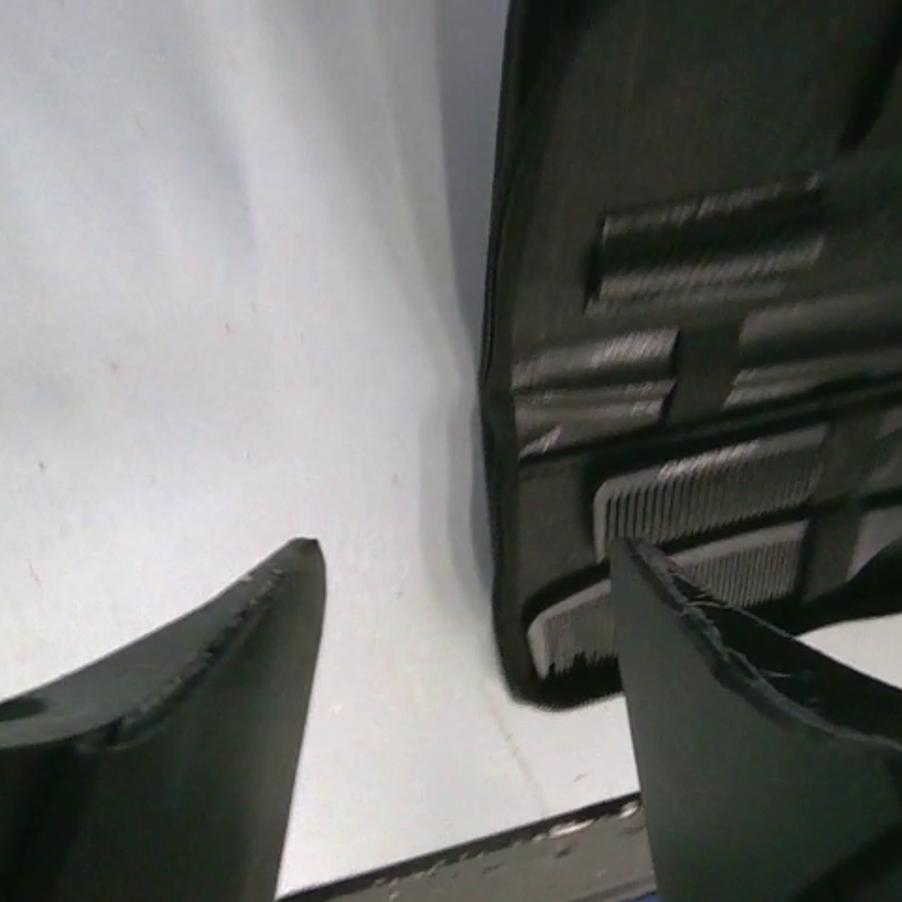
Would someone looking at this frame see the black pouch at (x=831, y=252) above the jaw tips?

yes

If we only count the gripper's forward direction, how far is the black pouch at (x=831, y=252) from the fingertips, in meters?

0.09 meters

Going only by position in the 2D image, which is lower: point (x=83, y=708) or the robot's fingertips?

point (x=83, y=708)

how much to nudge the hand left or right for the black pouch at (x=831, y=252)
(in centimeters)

right by 9 centimeters

